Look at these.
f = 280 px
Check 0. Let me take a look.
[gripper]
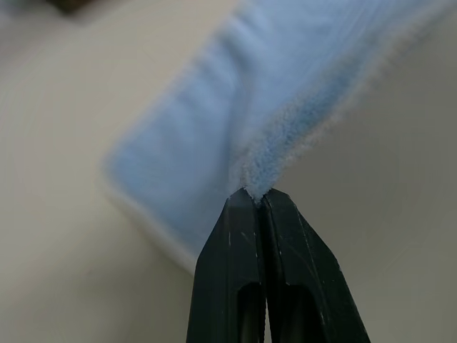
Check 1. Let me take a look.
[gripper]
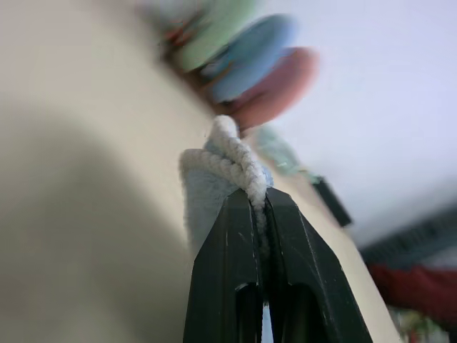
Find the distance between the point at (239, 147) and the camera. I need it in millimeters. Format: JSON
{"result_mm": 99}
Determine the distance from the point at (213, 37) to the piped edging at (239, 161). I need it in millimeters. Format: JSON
{"result_mm": 374}
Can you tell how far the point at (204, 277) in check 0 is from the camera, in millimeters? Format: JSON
{"result_mm": 60}
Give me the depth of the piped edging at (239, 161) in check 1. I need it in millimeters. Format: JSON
{"result_mm": 96}
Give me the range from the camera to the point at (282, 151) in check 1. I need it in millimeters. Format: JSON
{"result_mm": 667}
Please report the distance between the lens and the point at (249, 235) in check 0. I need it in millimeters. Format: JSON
{"result_mm": 67}
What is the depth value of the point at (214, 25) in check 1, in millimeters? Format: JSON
{"result_mm": 413}
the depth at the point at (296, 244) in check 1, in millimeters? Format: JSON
{"result_mm": 65}
